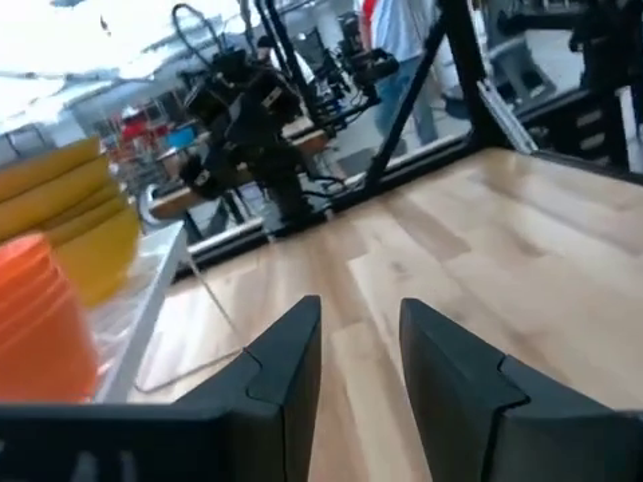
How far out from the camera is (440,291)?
16.75 inches

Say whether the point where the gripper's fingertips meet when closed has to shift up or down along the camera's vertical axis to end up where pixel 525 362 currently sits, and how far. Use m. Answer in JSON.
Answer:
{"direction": "down", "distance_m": 0.067}

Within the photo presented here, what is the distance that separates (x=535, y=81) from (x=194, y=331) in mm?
2519

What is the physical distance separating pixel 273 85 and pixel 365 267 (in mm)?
252

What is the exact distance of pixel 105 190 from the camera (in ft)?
1.024

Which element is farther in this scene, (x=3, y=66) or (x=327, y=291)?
(x=3, y=66)

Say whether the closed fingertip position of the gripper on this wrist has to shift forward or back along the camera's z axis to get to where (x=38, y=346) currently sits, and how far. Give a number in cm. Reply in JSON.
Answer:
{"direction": "forward", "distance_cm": 6.5}

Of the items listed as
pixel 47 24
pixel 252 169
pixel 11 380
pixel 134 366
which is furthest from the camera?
pixel 47 24

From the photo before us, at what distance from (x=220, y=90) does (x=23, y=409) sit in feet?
1.887

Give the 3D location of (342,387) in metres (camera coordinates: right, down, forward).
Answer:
(0.017, 0.121, 0.356)

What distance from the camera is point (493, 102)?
698 mm

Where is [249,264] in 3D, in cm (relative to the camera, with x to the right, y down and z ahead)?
(-11.4, 3.7, 69.2)

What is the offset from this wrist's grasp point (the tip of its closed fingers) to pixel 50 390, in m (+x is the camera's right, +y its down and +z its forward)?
(-0.124, 0.042, 0.069)

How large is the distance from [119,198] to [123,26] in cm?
503.0

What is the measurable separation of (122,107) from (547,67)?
4.148 meters

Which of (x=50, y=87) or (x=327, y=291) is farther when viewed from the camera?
(x=50, y=87)

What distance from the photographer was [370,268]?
20.69 inches

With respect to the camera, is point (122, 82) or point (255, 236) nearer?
point (255, 236)

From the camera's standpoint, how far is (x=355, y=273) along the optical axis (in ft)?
1.723

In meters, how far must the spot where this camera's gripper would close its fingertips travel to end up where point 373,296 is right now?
0.358

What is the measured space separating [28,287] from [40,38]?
5.426 m

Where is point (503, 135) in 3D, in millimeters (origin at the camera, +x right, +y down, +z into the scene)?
(309, -179, 733)

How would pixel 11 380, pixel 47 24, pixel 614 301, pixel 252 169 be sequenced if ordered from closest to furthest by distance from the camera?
pixel 11 380
pixel 614 301
pixel 252 169
pixel 47 24

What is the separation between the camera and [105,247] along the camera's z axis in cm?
31.1

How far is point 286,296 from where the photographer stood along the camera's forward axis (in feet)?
1.774

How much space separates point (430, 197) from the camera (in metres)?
0.653

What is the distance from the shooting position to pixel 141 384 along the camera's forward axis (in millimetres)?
482
